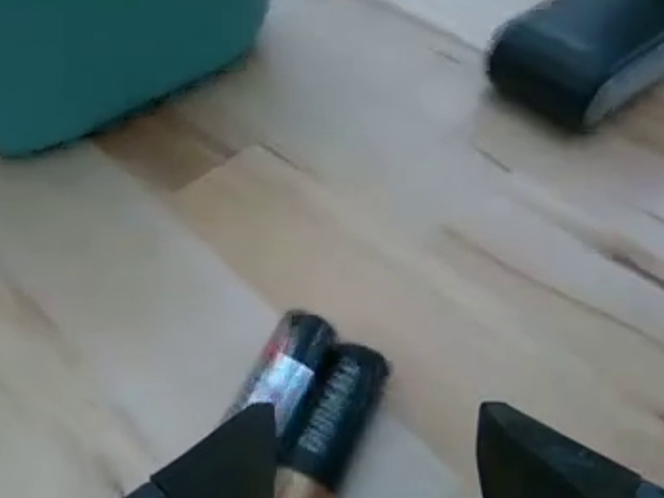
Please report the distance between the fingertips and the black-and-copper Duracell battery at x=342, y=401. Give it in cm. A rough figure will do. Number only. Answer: 2
